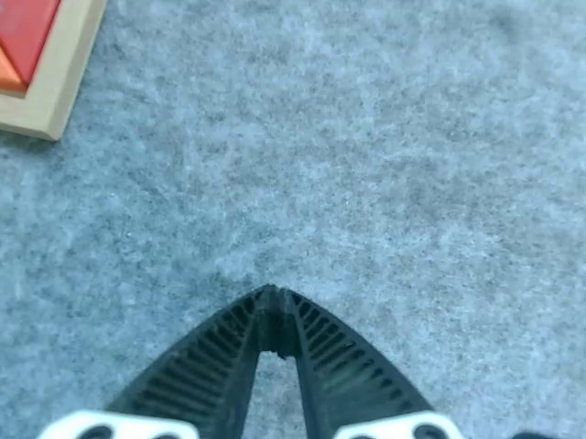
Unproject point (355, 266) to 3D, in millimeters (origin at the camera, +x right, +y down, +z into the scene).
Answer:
(17, 16, 138)

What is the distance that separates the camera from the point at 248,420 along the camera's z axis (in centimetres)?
12.8

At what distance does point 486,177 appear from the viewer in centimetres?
14.3

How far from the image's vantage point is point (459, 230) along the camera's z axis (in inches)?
5.53

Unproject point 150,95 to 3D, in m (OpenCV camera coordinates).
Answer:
(-0.054, -0.044, 0.145)

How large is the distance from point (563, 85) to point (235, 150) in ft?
0.395

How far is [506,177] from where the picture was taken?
0.143 m

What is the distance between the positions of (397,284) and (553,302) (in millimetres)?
52

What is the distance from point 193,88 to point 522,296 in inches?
5.23

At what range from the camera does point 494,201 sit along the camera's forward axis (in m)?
0.142

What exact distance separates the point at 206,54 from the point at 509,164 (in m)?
0.114

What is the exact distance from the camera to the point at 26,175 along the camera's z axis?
13.9cm

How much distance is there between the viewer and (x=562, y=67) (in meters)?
0.151

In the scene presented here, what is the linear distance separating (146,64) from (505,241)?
0.456ft

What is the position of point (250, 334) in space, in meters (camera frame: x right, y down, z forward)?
(-0.013, 0.029, 0.104)

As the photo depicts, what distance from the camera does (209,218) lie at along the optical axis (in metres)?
0.139

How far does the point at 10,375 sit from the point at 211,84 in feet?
0.375

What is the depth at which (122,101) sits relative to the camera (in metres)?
0.144
